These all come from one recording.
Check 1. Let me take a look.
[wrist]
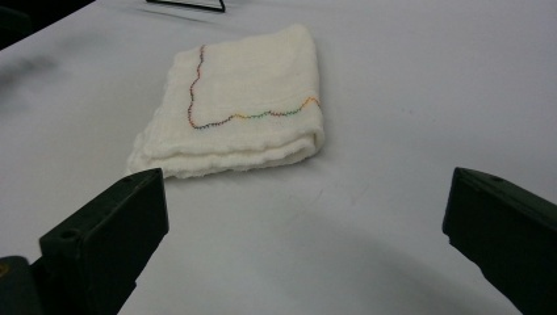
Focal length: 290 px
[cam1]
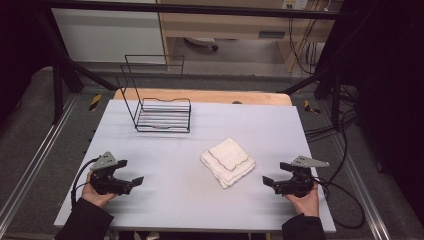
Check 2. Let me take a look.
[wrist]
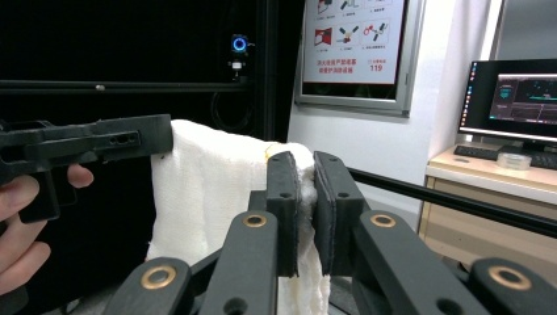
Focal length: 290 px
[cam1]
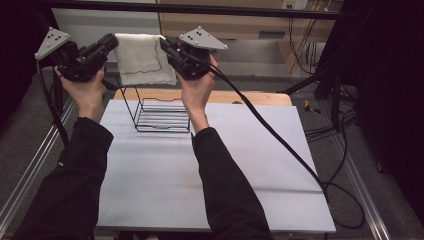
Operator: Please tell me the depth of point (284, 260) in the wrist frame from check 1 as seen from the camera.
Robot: 5.5 in
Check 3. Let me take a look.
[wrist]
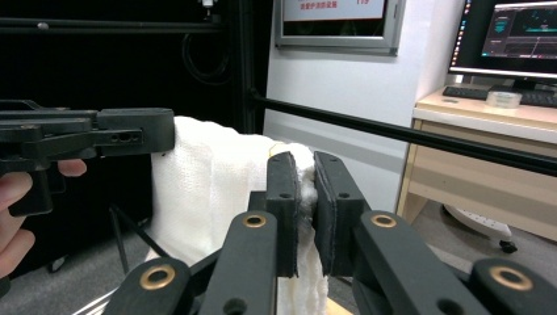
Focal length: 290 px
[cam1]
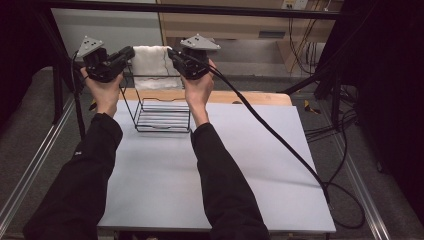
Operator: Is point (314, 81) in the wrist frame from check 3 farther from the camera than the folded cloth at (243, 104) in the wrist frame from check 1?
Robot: yep
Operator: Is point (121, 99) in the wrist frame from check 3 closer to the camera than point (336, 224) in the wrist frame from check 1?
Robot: nope
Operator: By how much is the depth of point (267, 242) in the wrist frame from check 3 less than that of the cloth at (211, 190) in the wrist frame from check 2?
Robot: 4.3 in
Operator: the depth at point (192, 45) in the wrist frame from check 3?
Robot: 50.2 in
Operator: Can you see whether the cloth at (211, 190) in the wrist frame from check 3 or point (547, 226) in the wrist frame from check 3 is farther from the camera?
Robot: point (547, 226) in the wrist frame from check 3
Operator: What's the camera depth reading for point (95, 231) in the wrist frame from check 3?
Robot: 52.8 in
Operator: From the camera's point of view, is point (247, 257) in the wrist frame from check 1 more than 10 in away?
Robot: nope
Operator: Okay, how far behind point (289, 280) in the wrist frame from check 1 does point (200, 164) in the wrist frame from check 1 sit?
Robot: 2.0 in
